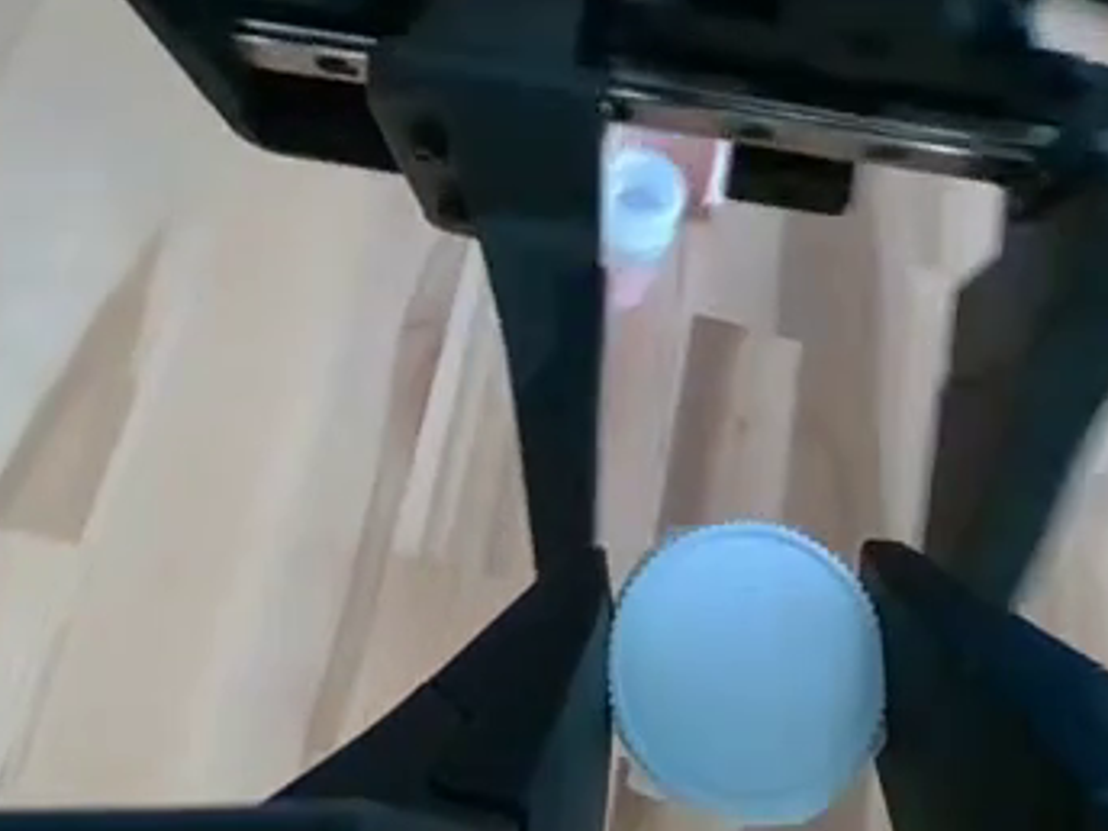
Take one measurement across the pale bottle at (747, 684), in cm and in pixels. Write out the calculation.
Real size ≈ 2.6 cm
Edge pixels: (747, 523), (747, 826)
Apparent size = 826 − 523 = 303 px
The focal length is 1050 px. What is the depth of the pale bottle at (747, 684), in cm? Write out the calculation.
Distance = focal length × real size ÷ apparent size = 1050 × 2.6 ÷ 303 = 9.0 cm
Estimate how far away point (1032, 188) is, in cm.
15.8
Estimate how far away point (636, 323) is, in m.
0.399
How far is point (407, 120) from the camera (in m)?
0.137
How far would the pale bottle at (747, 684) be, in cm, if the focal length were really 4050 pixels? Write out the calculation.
Distance = focal length × real size ÷ apparent size = 4050 × 2.6 ÷ 303 = 34.8 cm
